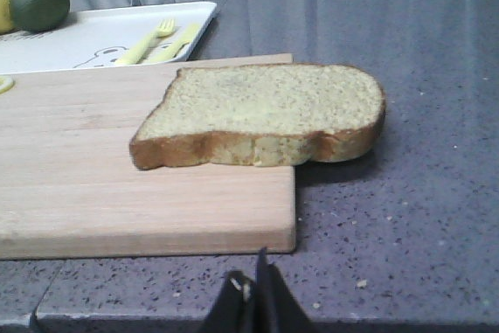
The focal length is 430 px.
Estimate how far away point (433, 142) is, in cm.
27.4
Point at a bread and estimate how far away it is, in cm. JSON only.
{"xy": [260, 114], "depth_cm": 25.6}
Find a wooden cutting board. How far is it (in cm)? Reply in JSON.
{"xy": [58, 191], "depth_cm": 23.9}
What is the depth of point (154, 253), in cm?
20.9
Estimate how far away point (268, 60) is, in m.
0.39
